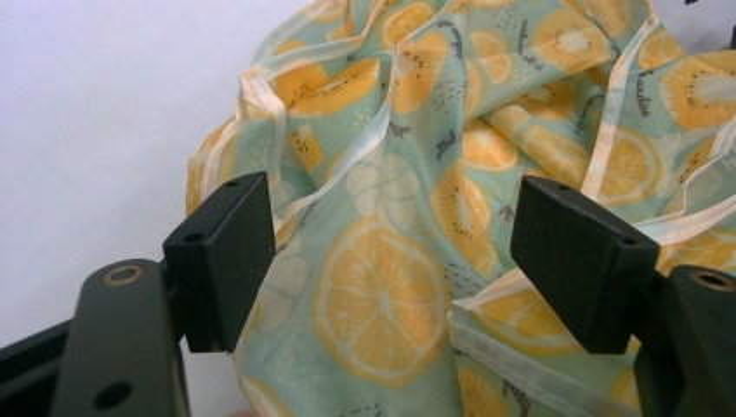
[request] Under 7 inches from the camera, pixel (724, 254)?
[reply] yes
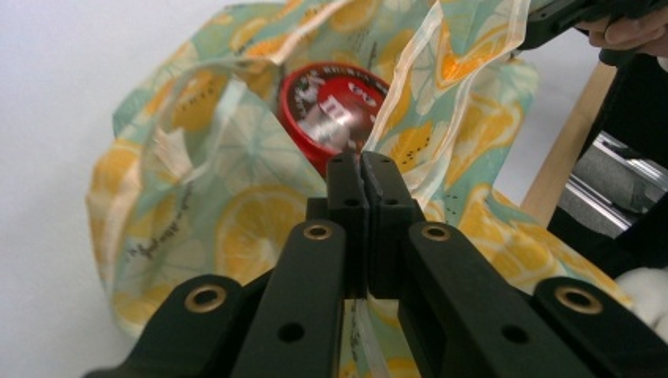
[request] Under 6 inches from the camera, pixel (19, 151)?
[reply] no
